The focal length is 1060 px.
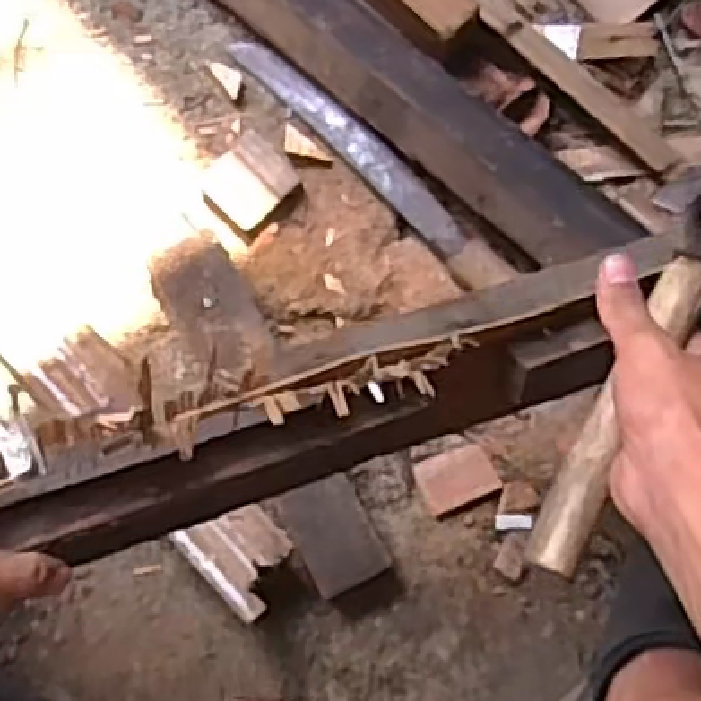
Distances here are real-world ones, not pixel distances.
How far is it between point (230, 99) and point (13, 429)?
44.1 cm

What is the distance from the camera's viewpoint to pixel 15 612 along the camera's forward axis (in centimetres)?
79.3

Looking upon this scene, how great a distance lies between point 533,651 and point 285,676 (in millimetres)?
178

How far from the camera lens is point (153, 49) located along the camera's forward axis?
0.847 meters

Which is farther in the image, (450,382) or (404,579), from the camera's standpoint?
(404,579)

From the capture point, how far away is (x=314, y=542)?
2.549ft

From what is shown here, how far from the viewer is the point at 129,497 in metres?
0.503

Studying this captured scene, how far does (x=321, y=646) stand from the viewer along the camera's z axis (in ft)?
2.614

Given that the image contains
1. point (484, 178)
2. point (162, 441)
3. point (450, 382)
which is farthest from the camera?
point (484, 178)

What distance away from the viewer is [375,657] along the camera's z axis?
79.1 centimetres

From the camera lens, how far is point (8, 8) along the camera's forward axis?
0.851 metres

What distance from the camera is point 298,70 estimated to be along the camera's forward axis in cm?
83.5

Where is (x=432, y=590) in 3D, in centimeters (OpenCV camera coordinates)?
(5.9, 17.3, 79.2)

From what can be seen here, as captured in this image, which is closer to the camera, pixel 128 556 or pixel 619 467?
pixel 619 467

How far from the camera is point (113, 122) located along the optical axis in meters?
0.839

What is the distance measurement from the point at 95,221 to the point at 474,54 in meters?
0.330

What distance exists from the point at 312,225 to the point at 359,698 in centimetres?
35.1

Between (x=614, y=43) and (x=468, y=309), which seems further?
(x=614, y=43)

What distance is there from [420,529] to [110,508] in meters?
0.346

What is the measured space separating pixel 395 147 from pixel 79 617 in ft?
1.402

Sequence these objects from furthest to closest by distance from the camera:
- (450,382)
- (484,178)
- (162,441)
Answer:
(484,178), (450,382), (162,441)

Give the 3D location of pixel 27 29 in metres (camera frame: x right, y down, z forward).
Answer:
(-0.267, -0.266, 0.850)

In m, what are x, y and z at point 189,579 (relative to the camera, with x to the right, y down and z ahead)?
(-0.122, 0.172, 0.803)
